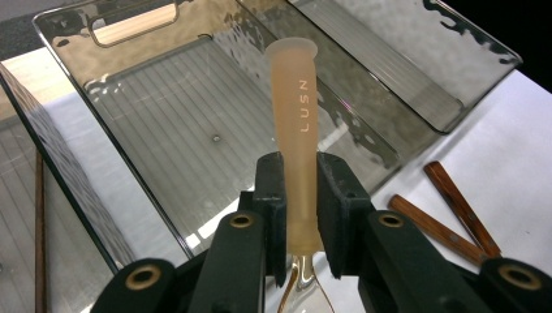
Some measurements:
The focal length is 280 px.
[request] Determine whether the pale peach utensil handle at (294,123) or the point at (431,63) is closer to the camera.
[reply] The pale peach utensil handle at (294,123).
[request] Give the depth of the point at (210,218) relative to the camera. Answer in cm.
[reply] Roughly 23.7 cm from the viewpoint.
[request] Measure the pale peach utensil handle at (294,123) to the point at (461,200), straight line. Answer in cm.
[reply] My estimate is 25.9 cm.
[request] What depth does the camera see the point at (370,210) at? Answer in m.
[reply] It's roughly 0.074 m from the lens.
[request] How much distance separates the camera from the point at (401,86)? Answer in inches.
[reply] Depth: 13.5 in.
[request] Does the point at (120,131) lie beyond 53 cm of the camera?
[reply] no
